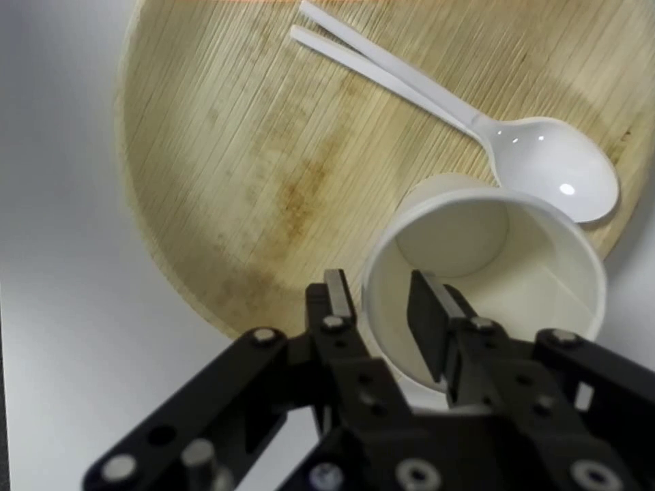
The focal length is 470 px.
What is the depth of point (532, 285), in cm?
20.9
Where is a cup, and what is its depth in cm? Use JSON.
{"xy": [529, 287], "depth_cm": 21.1}
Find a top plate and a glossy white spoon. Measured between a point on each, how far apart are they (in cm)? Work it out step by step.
Top plate: at (239, 170), depth ~ 26.2 cm
Glossy white spoon: at (502, 140), depth ~ 21.4 cm
Difference across the image ~ 12.5 cm
Depth difference = 26.2 - 21.4 = 4.8 cm
Distance = sqrt(difference across the image**2 + depth difference**2) = sqrt(12.5**2 + 4.8**2) = 13.4 cm
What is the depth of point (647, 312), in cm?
25.3
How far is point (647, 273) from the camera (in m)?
0.247
